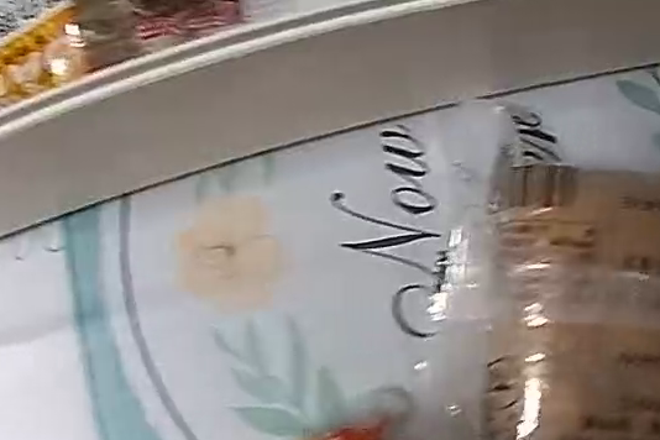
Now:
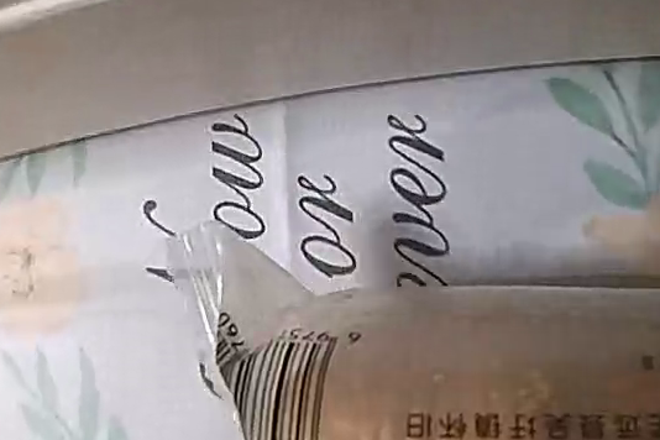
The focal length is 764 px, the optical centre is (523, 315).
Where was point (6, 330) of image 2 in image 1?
[212, 312]
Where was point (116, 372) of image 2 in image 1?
[322, 330]
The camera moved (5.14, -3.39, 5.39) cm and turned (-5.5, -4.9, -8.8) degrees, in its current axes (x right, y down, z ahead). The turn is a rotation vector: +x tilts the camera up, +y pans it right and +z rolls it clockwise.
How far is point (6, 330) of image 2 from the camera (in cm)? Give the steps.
In image 1: (212, 312)
Lens distortion: too large to triangulate
Estimated depth ~ 14.1 cm
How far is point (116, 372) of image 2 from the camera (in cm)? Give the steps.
In image 1: (322, 330)
Lens distortion: too large to triangulate
Estimated depth ~ 14.5 cm
